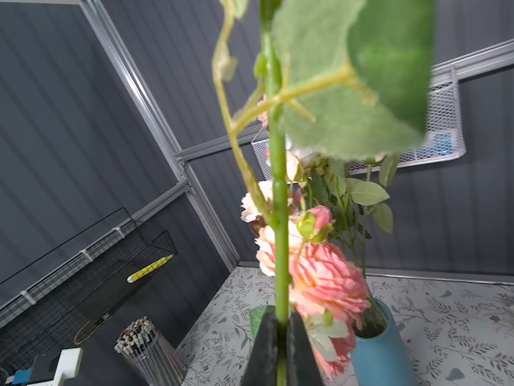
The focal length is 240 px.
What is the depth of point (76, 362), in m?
0.315
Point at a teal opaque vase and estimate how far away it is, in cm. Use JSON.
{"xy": [388, 383], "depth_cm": 35.0}
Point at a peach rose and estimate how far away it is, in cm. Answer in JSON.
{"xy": [330, 285], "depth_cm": 18.5}
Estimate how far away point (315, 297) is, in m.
0.187
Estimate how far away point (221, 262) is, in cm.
100.3
